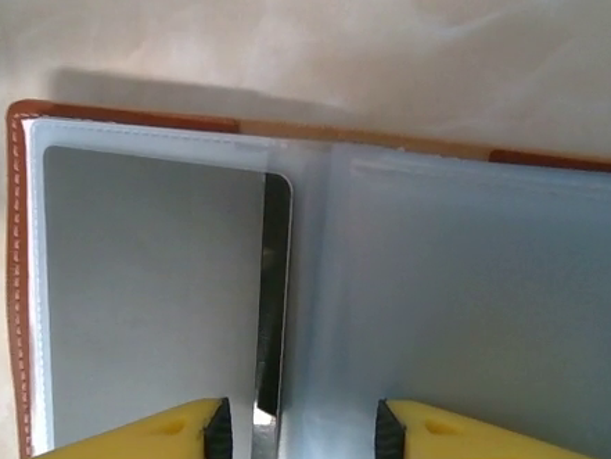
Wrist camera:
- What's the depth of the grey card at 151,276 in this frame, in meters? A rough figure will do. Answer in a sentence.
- The z-distance from the camera to the grey card at 151,276 is 0.11 meters.
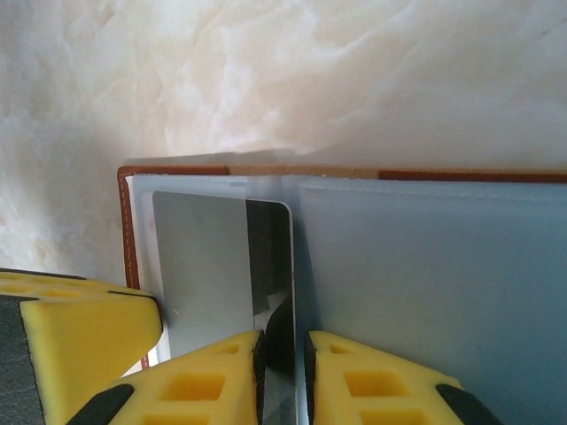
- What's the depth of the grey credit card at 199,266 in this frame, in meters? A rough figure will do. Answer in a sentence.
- The z-distance from the camera to the grey credit card at 199,266 is 0.11 meters.
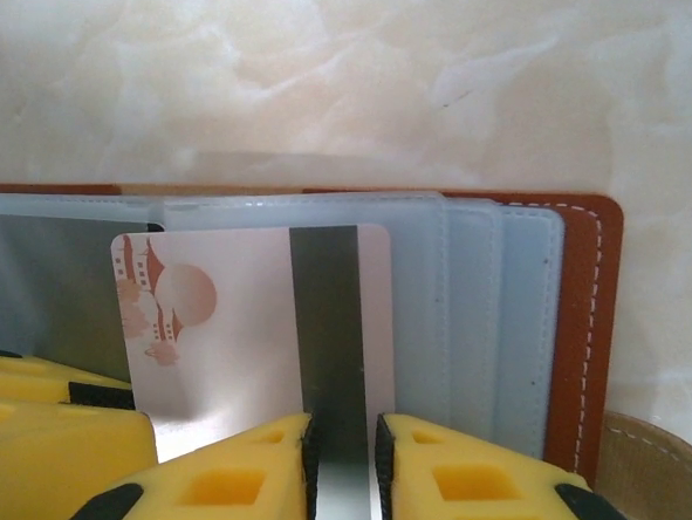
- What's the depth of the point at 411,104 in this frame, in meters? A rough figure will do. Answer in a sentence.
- The z-distance from the camera to the point at 411,104 is 0.09 meters.
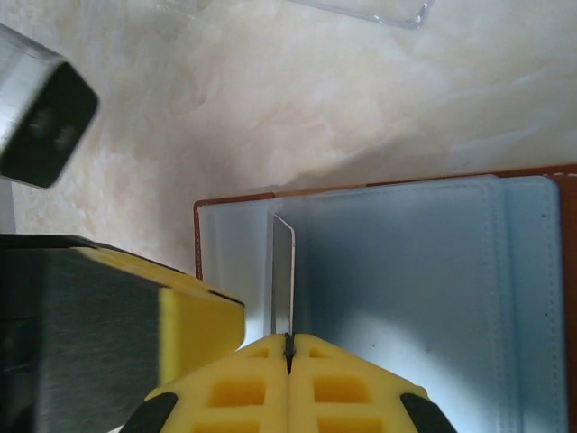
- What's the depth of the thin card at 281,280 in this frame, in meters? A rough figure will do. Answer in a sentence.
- The z-distance from the camera to the thin card at 281,280 is 0.14 meters.
